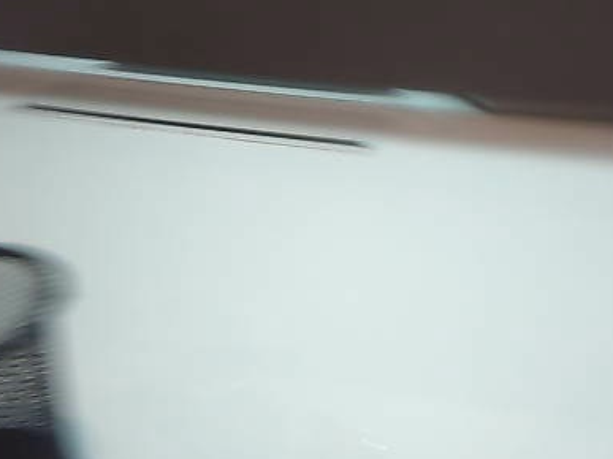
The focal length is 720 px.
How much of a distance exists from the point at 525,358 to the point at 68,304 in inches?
10.50

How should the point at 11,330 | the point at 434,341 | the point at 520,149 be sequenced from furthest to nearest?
the point at 520,149
the point at 434,341
the point at 11,330

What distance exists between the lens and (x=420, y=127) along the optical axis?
2.386 feet

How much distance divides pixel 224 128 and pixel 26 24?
329 mm

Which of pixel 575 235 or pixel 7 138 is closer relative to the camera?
pixel 575 235

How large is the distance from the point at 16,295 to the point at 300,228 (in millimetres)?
267

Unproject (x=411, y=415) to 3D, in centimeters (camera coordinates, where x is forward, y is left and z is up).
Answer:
(34.7, -5.1, -9.0)

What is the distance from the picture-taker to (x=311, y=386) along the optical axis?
0.366m

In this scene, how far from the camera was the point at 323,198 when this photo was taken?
572mm

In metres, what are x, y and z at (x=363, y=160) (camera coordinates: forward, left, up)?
(0.646, -0.051, 0.062)

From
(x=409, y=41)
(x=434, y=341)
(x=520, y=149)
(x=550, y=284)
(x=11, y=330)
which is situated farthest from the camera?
(x=409, y=41)

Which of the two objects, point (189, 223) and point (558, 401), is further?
point (189, 223)

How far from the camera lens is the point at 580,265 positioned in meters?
0.478

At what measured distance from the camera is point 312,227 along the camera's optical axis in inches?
20.83

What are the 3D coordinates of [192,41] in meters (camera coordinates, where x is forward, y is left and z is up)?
(0.827, 0.129, 0.213)

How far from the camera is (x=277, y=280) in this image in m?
0.460

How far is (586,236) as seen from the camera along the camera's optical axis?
1.695 feet

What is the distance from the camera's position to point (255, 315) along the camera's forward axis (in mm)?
425

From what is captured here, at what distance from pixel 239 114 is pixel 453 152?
0.231 metres

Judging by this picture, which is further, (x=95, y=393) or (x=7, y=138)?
(x=7, y=138)

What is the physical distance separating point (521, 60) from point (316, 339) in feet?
1.517

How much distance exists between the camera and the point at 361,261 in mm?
483

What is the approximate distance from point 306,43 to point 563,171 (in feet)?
1.046
